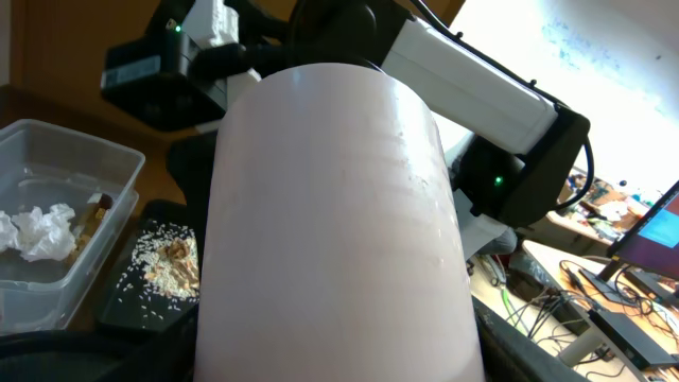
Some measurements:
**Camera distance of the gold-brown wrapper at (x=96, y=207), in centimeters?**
56.8 centimeters

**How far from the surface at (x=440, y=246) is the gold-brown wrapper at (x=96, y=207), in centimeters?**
64.9 centimeters

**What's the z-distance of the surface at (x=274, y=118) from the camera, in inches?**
3.5 inches

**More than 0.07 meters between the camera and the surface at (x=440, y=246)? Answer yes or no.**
yes

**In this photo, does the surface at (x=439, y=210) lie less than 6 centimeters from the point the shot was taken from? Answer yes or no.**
no

